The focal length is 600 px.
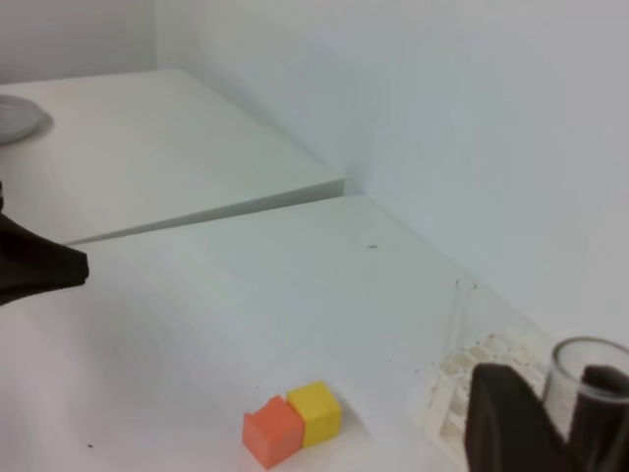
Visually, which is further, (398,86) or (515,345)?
(398,86)

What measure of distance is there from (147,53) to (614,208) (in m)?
1.273

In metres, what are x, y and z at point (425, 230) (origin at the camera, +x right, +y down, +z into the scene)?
(0.161, -0.030, 0.795)

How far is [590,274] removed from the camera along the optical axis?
1.950 ft

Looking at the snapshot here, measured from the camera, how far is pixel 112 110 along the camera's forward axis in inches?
42.09

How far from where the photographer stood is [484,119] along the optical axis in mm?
670

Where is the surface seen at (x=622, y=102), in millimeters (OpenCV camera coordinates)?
(280, -132, 529)

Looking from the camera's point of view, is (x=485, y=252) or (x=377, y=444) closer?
(x=377, y=444)

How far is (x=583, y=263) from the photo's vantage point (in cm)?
59.8

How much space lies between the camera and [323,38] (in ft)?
2.970

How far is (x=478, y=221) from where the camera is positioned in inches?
27.93

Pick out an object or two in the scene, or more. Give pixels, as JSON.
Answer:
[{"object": "thin clear upright tube", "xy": [458, 315]}]

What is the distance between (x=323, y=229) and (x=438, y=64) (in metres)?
0.245

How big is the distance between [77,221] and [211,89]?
0.596 m

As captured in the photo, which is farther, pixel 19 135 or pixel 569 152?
pixel 19 135

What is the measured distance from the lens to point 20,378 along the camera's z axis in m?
0.509

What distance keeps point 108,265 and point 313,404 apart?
0.309m

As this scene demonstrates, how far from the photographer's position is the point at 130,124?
1.028 meters
